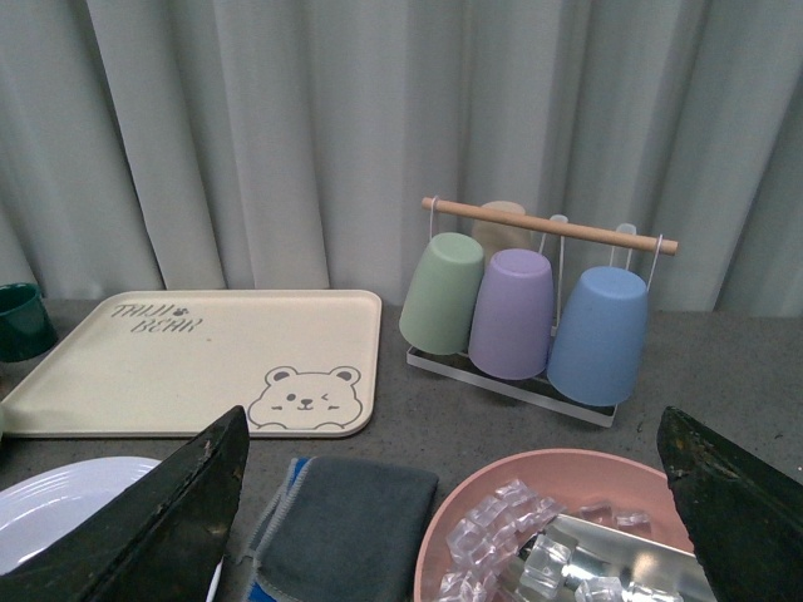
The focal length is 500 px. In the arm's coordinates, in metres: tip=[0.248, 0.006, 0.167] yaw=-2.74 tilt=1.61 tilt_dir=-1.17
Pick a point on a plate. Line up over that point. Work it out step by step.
Plate: at (48, 504)
Spot straight below the gripper: below the picture
Offset right in the picture ≈ -0.305 m
Offset up in the picture ≈ 0.202 m
Picture right, in the arm's axes = (cos(yaw), sin(yaw)) = (cos(-2.74), sin(-2.74)) = (-0.920, -0.391)
Picture up, in the arm's axes = (-sin(yaw), cos(yaw)) = (0.391, -0.920)
Move = offset right * picture right + offset up * picture up = -0.305 * (-0.920, -0.391) + 0.202 * (0.391, -0.920) = (0.360, -0.067) m
Goal = tip + move = (0.248, 0.006) + (0.360, -0.067) = (0.608, -0.061) m
Length of the move = sqrt(0.360^2 + (-0.067)^2) = 0.366 m
Lined up to begin with (within 0.02 m)? 0.366 >= 0.02, so no
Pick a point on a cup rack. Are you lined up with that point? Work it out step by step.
Cup rack: at (536, 391)
Spot straight below the gripper: below the picture
Offset right in the picture ≈ 0.121 m
Offset up in the picture ≈ 0.336 m
Picture right, in the arm's axes = (cos(yaw), sin(yaw)) = (cos(-2.74), sin(-2.74)) = (-0.920, -0.391)
Picture up, in the arm's axes = (-sin(yaw), cos(yaw)) = (0.391, -0.920)
Move = offset right * picture right + offset up * picture up = 0.121 * (-0.920, -0.391) + 0.336 * (0.391, -0.920) = (0.020, -0.356) m
Goal = tip + move = (0.248, 0.006) + (0.020, -0.356) = (0.268, -0.350) m
Length of the move = sqrt(0.020^2 + (-0.356)^2) = 0.357 m
Lined up (within 0.02 m)? 0.357 >= 0.02, so no
